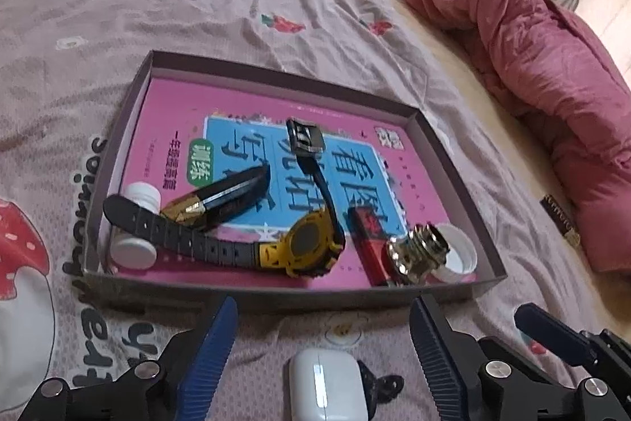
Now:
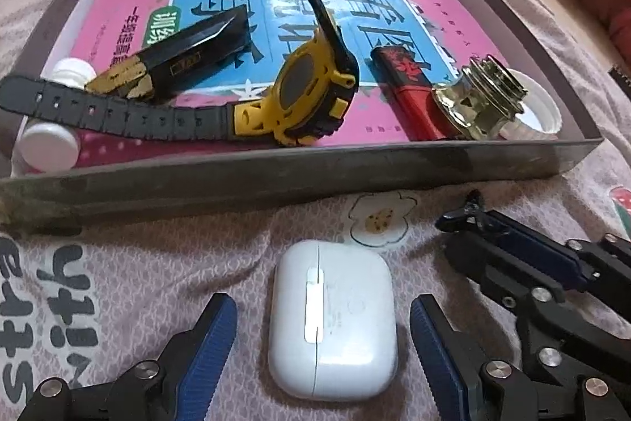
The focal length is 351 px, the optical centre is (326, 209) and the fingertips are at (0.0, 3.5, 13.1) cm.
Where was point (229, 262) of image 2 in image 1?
[252, 347]
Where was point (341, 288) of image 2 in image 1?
[333, 376]
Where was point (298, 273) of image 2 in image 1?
[308, 367]
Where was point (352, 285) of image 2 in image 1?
[339, 374]
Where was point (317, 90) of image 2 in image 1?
[319, 252]
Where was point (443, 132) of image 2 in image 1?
[390, 274]
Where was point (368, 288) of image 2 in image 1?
[348, 375]
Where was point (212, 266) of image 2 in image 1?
[239, 349]
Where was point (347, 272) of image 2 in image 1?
[336, 367]
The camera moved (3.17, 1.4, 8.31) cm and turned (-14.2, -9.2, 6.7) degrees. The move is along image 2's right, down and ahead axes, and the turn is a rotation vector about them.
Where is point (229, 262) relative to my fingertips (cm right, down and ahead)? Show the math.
Same point in image 1: (252, 347)
Lens distortion: small
Corrected for the turn = (252, 347) rotated by (14.2, 9.2, -6.7) degrees = (323, 256)
Shift in x = 323 - 229 = 94 px
Pixels from centre = 323 - 326 = -3 px
Depth = (focal length * move right - pixels from centre * move ahead) / shift = (351 * 3.17 - (-3) * 8.31) / 94 = (1112.67 - (-24.93)) / 94 = 1137.6 / 94 = 12.1 cm
Right of the camera = (x - centre x) * depth / focal length = (229 - 326) * 12.1 / 351 = -3.3 cm
Down from the camera = (y - centre y) * depth / focal length = (262 - 209) * 12.1 / 351 = 1.8 cm
From the fingertips = (right, down, depth) - fingertips = (-3.3, 1.8, 12.1) - (0.0, 3.5, 13.1) = (-3.3, -1.7, -1.0) cm
Is that point where the fingertips would close? maybe
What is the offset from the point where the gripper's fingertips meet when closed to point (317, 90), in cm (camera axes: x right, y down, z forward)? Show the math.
Same point in image 1: (319, 252)
Lens distortion: small
Corrected for the turn = (319, 252) rotated by (14.2, 9.2, -6.7) degrees = (376, 162)
Shift in y = 162 - 90 = 72 px
Pixels from centre = 162 - 209 = -47 px
Depth = (focal length * move down - pixels from centre * move ahead) / shift = (351 * 1.4 - (-47) * 8.31) / 72 = (491.4 - (-390.57)) / 72 = 881.97 / 72 = 12.2 cm
Right of the camera ~ -0.3 cm
Down from the camera ~ -4.3 cm
From the fingertips = (right, down, depth) - fingertips = (-0.3, -4.3, 12.2) - (0.0, 3.5, 13.1) = (-0.3, -7.8, -0.9) cm
Is that point where the fingertips would close? no
